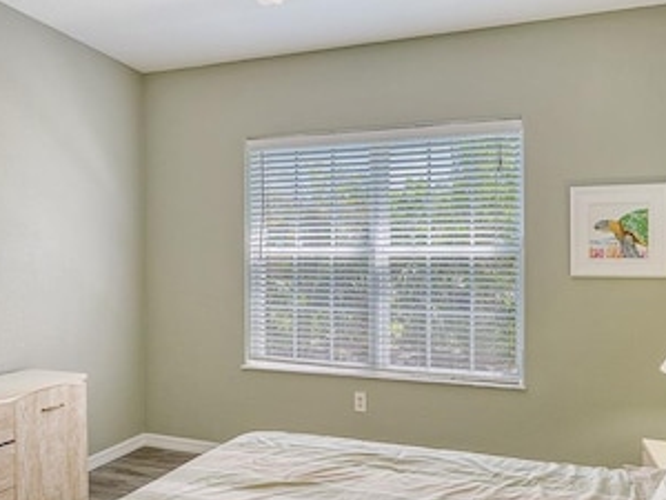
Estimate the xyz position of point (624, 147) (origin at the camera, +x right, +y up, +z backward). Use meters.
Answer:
(1.59, 0.55, -2.97)

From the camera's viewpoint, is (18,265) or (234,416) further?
(234,416)

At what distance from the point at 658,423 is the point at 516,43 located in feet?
7.41

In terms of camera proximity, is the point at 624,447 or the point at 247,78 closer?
the point at 624,447

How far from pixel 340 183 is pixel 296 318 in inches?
37.1

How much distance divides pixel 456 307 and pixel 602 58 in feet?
5.24

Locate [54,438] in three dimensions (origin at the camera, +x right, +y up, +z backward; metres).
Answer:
(-1.39, -0.95, -2.82)

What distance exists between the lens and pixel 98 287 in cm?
375

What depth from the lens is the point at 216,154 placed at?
3.94m

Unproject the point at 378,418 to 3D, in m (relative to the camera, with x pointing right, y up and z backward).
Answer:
(0.29, -1.06, -3.42)

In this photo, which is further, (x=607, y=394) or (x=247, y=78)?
(x=247, y=78)

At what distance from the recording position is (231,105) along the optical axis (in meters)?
3.90

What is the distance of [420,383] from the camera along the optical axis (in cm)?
333

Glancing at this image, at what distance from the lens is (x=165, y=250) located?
13.4 ft

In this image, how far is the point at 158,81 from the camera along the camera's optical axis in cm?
415

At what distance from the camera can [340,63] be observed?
3616 mm

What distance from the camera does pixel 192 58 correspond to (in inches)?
153

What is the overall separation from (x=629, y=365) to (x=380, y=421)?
4.84 ft

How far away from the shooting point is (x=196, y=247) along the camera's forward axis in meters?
3.99

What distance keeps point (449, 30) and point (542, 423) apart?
235 centimetres

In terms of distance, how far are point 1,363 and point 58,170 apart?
118cm
